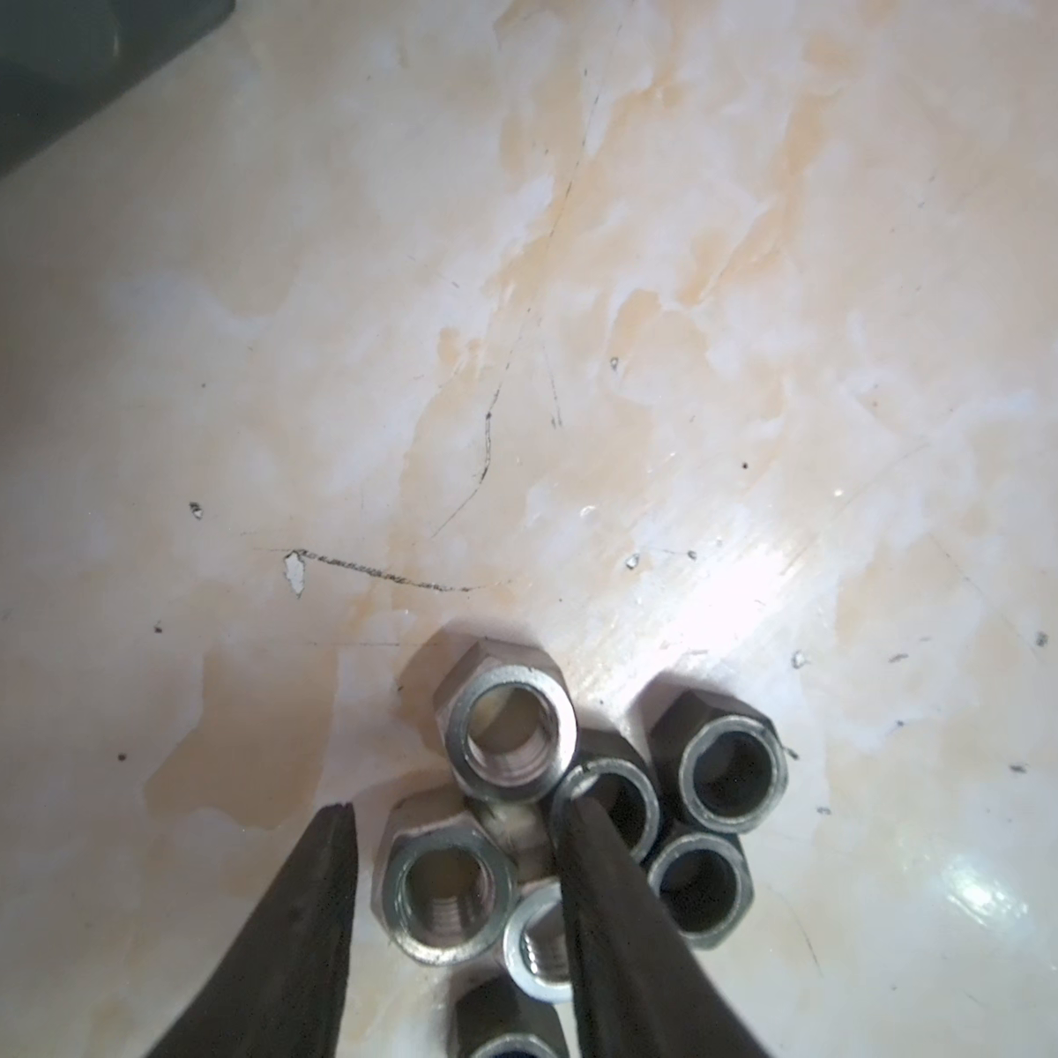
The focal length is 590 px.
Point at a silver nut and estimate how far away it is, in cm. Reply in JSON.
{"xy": [505, 707], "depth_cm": 11.4}
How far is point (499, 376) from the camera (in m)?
0.114
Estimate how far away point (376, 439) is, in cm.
11.2
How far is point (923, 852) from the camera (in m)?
0.124
